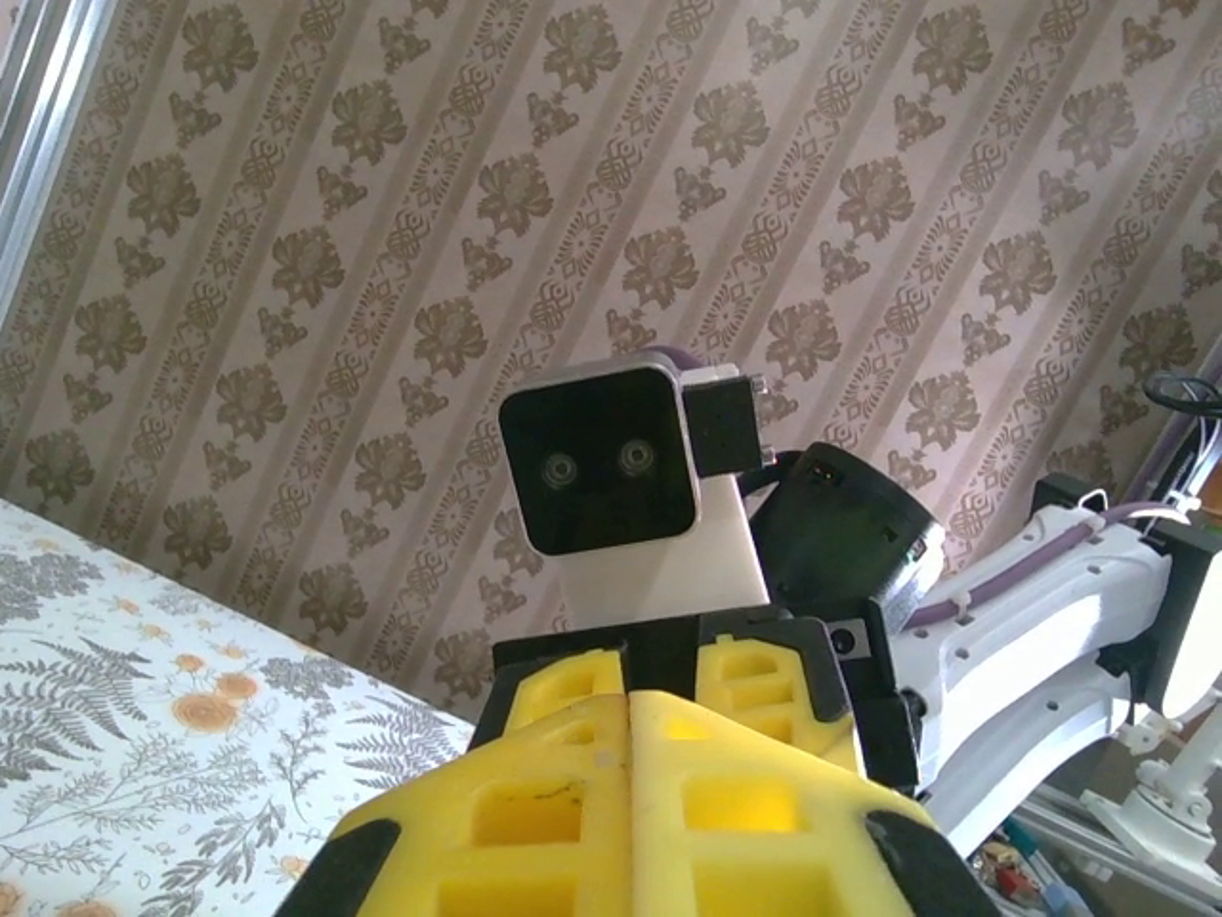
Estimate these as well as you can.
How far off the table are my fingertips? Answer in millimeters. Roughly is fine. 306 mm
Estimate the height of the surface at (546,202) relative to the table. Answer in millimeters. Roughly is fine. 430 mm
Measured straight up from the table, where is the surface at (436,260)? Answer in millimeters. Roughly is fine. 345 mm
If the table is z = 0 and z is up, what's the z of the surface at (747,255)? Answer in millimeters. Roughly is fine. 466 mm
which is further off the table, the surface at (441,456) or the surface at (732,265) the surface at (732,265)
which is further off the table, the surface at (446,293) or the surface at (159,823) the surface at (446,293)
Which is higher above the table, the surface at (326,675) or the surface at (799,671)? the surface at (799,671)
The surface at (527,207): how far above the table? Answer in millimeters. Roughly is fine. 419 mm
